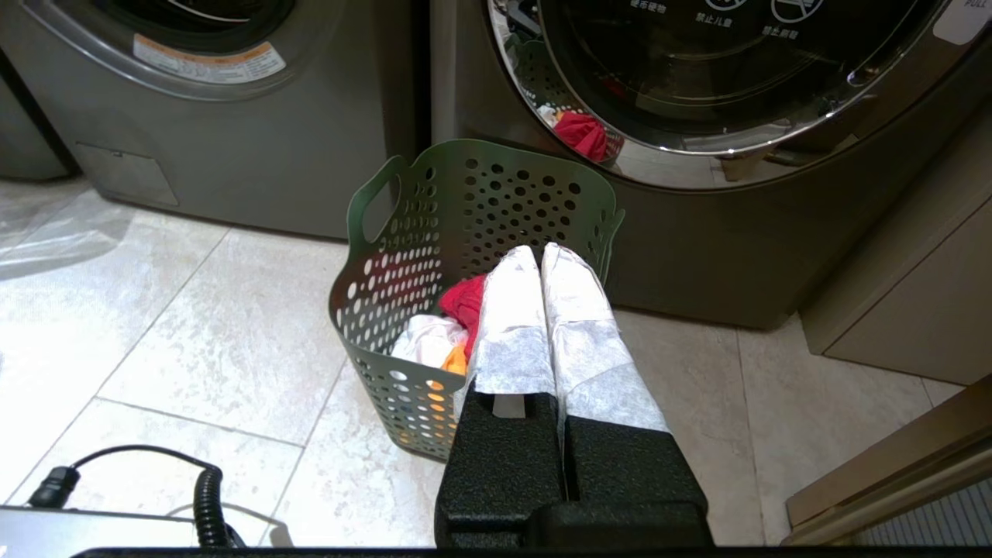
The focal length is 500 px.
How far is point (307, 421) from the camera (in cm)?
74.6
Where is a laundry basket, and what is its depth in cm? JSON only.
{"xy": [494, 198], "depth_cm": 78.2}
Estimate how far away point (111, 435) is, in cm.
70.8
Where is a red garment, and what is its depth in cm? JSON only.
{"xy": [580, 130], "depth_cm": 67.4}
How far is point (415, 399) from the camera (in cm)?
55.2
